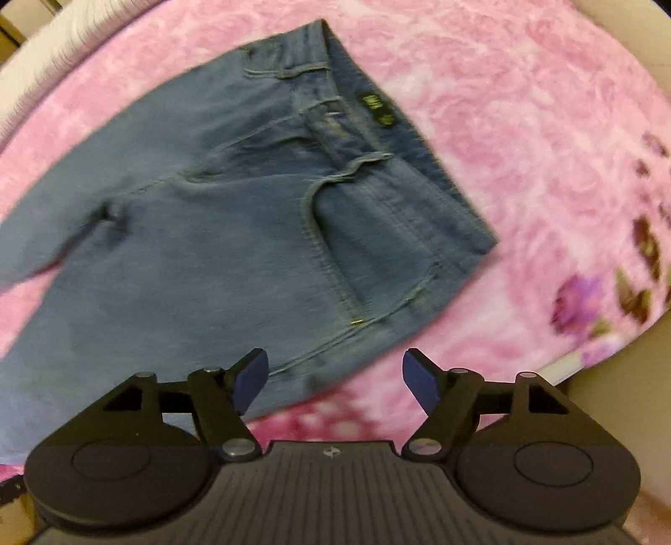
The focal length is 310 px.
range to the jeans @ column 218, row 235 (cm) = 22.0
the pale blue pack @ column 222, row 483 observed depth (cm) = can't see any pale blue pack
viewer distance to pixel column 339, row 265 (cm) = 21.0
